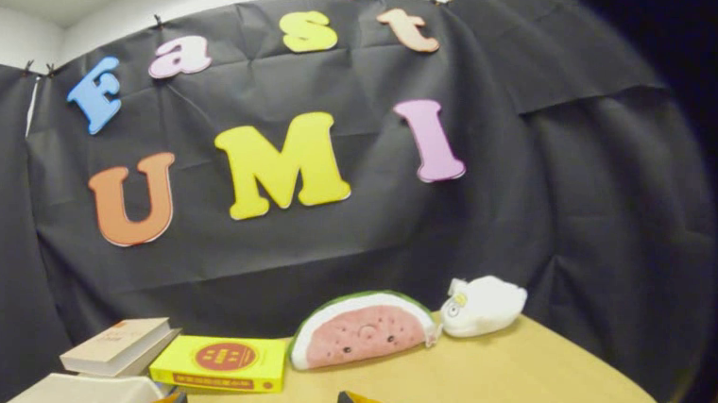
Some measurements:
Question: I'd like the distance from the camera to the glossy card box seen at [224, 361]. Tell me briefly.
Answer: About 448 mm from the camera.

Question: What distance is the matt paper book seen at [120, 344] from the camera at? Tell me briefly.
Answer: The camera is 410 mm from the matt paper book seen at [120, 344].

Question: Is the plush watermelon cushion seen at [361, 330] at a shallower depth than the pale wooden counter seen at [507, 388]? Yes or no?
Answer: No.

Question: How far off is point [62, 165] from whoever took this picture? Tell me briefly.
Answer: About 753 mm from the camera.

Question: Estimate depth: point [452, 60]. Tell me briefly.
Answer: Estimated at 1028 mm.

